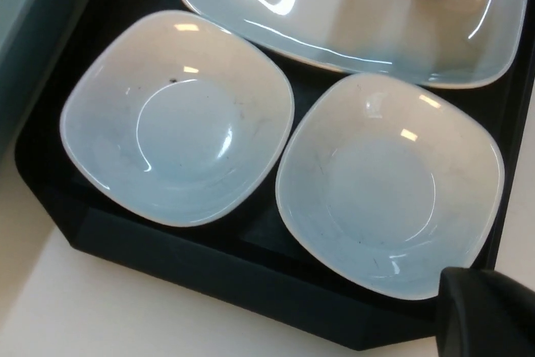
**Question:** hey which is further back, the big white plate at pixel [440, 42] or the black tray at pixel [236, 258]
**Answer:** the big white plate

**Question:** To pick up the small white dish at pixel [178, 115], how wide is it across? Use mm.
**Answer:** ~125 millimeters

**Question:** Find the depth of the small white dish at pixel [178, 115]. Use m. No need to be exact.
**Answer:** ~0.30 meters

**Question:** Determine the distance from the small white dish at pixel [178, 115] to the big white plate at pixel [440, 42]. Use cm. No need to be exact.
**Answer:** ~19 centimeters

